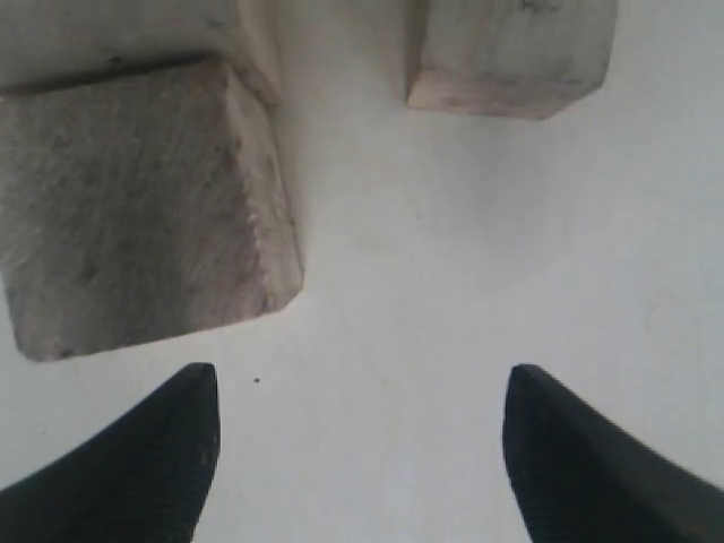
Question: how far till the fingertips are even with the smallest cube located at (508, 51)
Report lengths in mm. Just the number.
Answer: 19

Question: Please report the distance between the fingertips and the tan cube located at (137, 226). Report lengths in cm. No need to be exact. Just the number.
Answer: 6

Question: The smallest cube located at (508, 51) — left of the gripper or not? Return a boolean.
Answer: False

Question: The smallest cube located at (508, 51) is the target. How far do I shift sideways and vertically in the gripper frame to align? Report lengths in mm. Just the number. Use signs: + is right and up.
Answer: 31, 70

